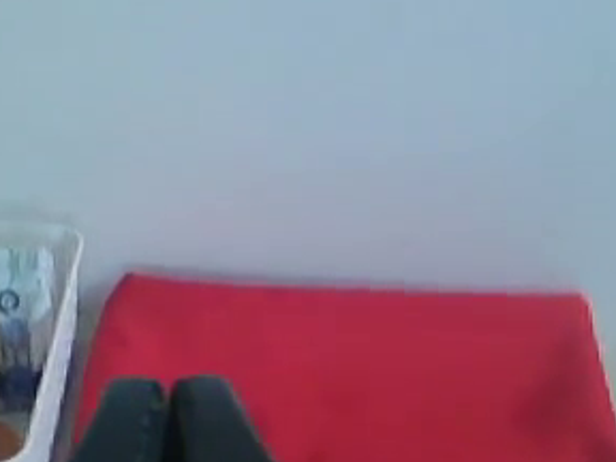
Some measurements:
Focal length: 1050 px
The image puts the red cloth at (403, 439) at a depth of 68.1cm.
Looking through the camera, the spot at pixel (242, 264) is about 74.5cm away.
Of the spot at pixel (428, 339) and the spot at pixel (129, 445), the more remote from the camera is the spot at pixel (428, 339).
In this image, the depth of the spot at pixel (197, 219) is roughly 72.2cm.
The image puts the spot at pixel (561, 300) at a depth of 75.4cm.
